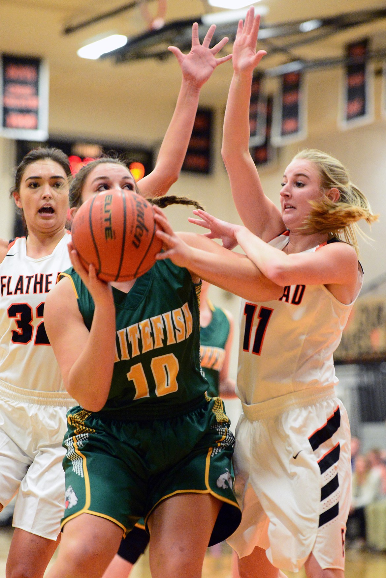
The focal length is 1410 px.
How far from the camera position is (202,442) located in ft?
18.3

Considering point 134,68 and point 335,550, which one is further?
point 134,68

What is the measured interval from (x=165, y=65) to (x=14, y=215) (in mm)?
3230

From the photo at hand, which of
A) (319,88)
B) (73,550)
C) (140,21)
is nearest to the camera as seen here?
(73,550)

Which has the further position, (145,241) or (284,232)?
(284,232)

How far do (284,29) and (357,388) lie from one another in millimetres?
4695

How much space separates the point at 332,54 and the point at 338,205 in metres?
14.7

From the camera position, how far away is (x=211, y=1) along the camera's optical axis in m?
16.2

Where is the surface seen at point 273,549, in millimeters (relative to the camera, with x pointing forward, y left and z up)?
(5613, -318, -1039)

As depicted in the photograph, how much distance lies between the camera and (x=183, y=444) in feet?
17.6

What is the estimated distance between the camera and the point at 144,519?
18.0 feet

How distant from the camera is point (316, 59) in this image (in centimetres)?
1953

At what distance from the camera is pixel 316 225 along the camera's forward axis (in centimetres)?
602

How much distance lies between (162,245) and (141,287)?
1.86 ft

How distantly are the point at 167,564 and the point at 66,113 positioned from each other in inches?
737

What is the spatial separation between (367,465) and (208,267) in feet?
35.5

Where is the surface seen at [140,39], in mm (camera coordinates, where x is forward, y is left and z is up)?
(17172, 640, 3038)

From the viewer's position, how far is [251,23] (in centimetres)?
656

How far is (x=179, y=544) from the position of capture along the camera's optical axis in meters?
5.00

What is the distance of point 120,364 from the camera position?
5.32 m

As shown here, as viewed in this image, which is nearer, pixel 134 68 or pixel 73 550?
pixel 73 550

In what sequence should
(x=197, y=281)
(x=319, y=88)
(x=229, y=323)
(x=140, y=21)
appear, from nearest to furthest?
1. (x=197, y=281)
2. (x=229, y=323)
3. (x=140, y=21)
4. (x=319, y=88)

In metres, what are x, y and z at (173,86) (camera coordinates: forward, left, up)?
(23.19, 0.32, 3.33)
